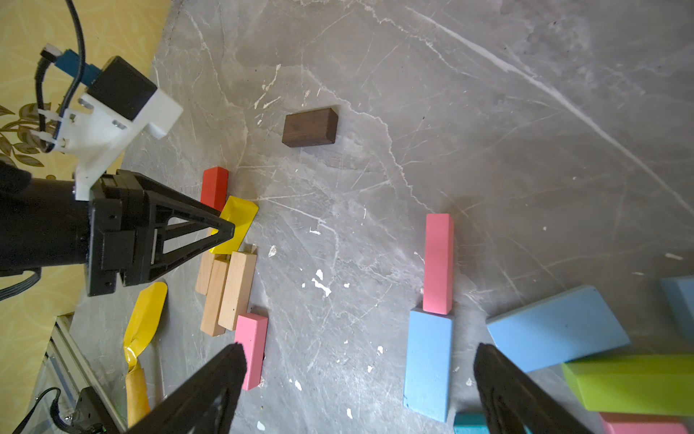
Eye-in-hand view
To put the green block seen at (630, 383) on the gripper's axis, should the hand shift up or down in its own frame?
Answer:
down
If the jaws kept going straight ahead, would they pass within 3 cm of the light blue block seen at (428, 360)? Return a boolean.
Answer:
false
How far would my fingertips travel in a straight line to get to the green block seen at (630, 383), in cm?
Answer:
13.1 cm
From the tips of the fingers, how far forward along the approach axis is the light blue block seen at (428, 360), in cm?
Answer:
4.5 cm
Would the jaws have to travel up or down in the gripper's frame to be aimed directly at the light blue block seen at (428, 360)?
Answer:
down
